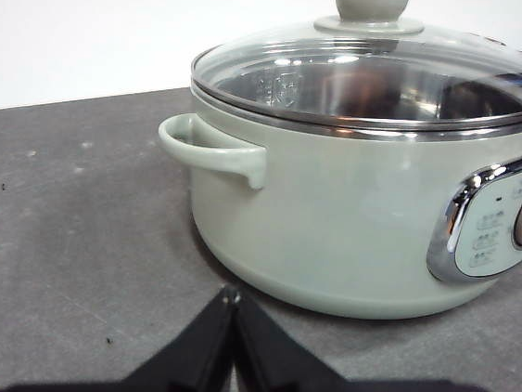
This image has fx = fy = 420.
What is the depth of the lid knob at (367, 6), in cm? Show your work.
Real size: about 4.2 cm
Edges: (337, 6), (405, 6)
Size in the image = 405 - 337 = 68 px
Distance = focal length * real size / size in the image = 420 * 4.2 / 68 = 25.9 cm
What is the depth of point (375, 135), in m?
0.194
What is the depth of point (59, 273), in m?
0.320
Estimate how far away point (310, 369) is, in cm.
8.2
